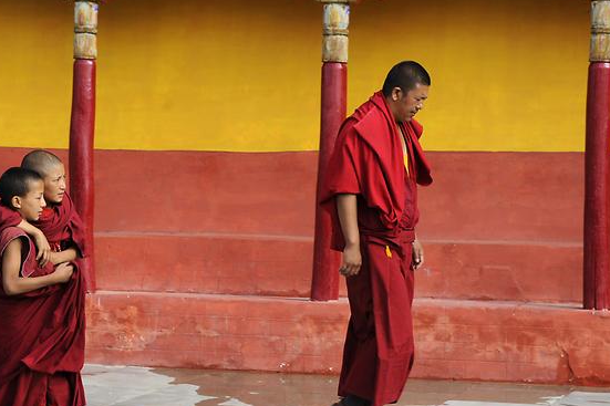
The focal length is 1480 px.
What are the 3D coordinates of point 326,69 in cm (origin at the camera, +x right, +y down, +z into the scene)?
(15, -96, 1060)

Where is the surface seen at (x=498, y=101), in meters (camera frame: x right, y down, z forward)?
(1.52, -0.80, 11.55)

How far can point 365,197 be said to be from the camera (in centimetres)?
749

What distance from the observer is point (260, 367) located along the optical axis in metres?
10.4

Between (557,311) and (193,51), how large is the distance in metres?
3.99

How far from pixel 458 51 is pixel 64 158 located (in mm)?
3344

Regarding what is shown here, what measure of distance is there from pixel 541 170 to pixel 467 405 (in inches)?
120

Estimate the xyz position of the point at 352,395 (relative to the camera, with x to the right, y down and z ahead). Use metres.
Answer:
(0.24, 0.97, 7.46)

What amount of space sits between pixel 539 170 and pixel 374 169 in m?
4.23

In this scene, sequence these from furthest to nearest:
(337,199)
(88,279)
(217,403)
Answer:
(88,279) > (217,403) > (337,199)

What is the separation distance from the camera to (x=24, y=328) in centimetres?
646

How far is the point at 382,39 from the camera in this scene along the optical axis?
463 inches

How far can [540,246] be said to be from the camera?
439 inches

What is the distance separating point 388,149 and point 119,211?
201 inches

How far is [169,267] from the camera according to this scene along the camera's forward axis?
11.8 meters

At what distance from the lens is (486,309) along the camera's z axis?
9977mm

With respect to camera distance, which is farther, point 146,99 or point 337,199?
point 146,99

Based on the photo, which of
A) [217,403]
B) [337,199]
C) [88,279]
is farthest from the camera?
[88,279]

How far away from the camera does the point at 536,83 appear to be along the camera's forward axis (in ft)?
37.6

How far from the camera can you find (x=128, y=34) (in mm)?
12267

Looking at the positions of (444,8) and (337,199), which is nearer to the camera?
(337,199)

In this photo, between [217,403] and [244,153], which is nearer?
[217,403]

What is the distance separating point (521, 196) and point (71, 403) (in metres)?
5.68
